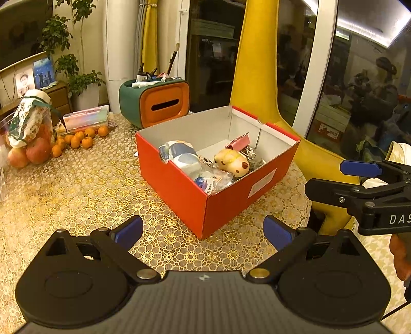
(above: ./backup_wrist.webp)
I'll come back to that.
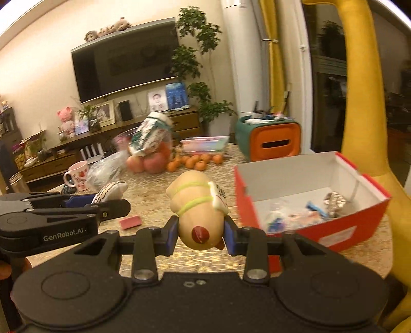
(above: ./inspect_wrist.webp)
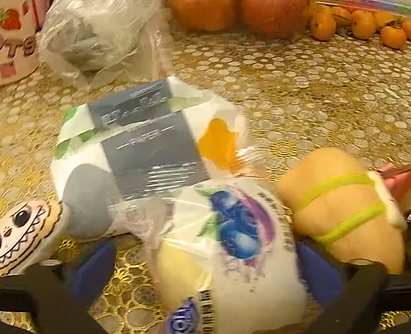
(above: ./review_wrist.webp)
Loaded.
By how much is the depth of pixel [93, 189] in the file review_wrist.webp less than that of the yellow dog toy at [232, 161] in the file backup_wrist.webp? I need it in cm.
20.1 centimetres
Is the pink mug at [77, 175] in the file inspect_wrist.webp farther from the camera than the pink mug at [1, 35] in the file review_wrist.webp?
yes
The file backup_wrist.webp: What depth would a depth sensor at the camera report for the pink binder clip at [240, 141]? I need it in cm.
about 40.9 centimetres
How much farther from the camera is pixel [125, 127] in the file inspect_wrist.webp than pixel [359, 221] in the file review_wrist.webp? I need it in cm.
155.9 centimetres
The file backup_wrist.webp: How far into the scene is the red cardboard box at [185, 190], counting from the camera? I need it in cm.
about 27.2 centimetres
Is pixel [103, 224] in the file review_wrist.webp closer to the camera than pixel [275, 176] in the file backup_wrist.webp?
yes
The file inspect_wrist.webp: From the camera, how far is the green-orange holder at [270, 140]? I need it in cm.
about 53.7 centimetres
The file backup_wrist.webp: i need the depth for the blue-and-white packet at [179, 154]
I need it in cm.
about 34.0 centimetres
